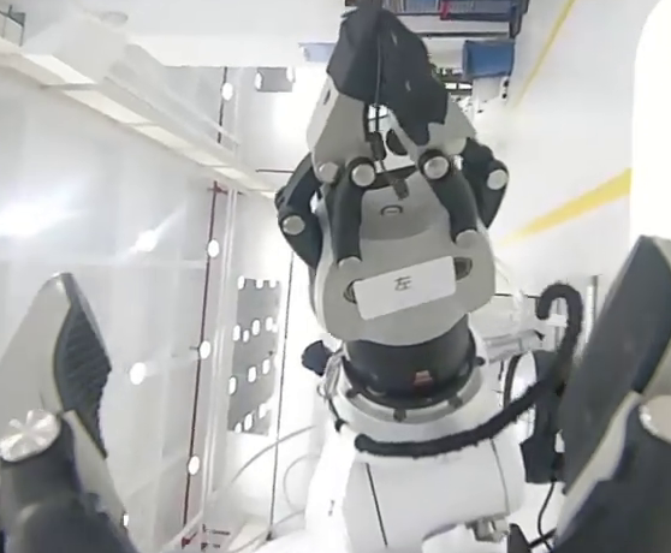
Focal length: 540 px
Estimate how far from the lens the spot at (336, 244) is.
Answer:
0.20 metres
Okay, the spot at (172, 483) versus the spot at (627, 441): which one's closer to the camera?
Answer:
the spot at (627, 441)
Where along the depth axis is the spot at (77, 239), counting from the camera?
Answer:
6.00 metres
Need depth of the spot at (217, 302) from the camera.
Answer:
7.75 metres
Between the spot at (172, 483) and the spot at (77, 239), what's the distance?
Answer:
3.40 metres
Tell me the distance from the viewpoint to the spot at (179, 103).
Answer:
6.77 metres
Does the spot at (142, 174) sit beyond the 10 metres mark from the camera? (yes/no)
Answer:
no
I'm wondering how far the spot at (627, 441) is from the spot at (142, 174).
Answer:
7.25 metres
